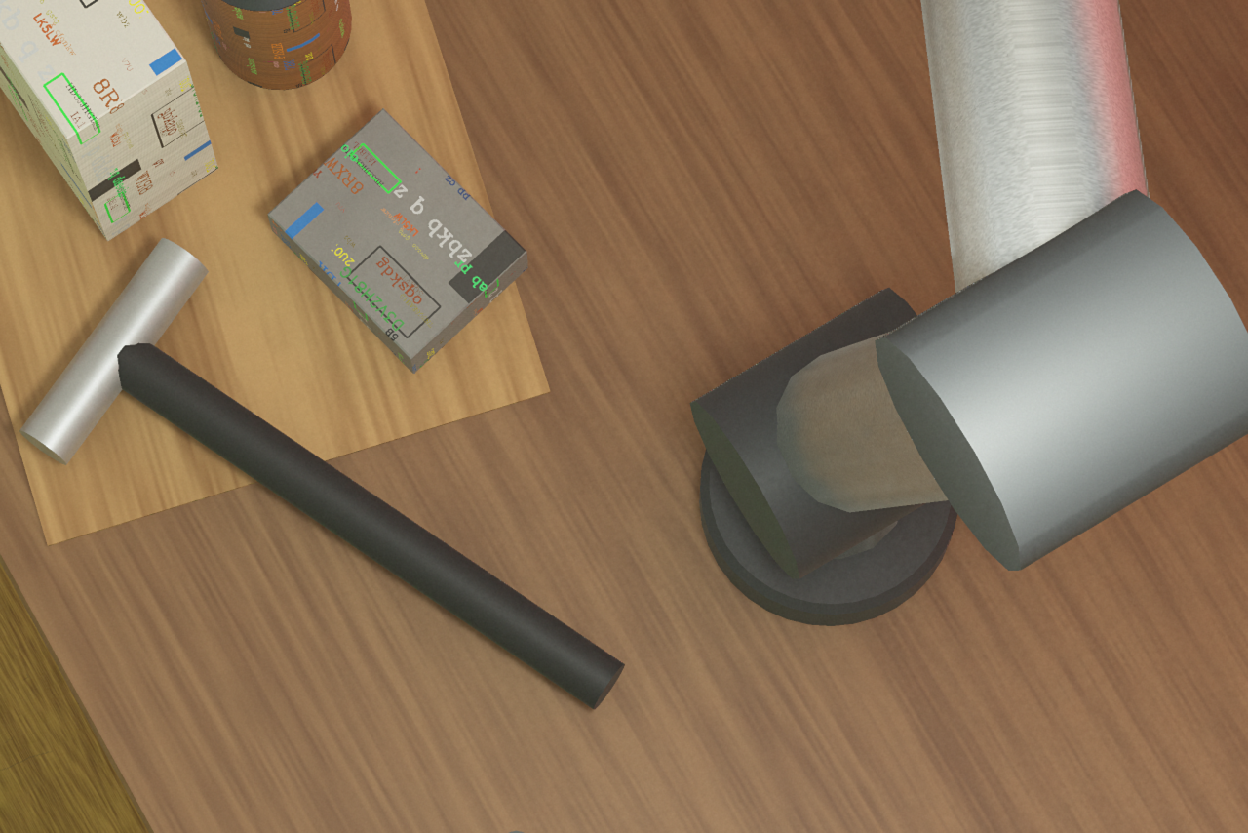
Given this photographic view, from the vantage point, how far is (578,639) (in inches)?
80.48

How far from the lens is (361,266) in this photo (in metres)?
2.078

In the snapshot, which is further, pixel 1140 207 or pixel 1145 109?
pixel 1145 109

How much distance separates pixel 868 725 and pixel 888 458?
40.2 cm

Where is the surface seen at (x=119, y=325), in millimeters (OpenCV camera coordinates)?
(-229, -41, 2074)

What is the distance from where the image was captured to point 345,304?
2.102 metres

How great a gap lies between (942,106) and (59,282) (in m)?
0.661

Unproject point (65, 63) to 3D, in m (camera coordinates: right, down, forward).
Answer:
(-0.240, -0.152, 1.963)

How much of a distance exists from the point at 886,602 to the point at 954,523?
0.047 meters

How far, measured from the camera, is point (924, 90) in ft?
6.988

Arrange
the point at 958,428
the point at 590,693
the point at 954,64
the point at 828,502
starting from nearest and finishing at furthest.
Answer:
1. the point at 958,428
2. the point at 954,64
3. the point at 828,502
4. the point at 590,693

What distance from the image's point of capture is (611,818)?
2.049 metres

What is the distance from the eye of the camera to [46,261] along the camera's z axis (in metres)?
2.109

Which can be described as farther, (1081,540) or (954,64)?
(1081,540)

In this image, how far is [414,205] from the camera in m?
2.085

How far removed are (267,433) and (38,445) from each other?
10.6 centimetres

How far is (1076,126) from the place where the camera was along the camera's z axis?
152.0cm
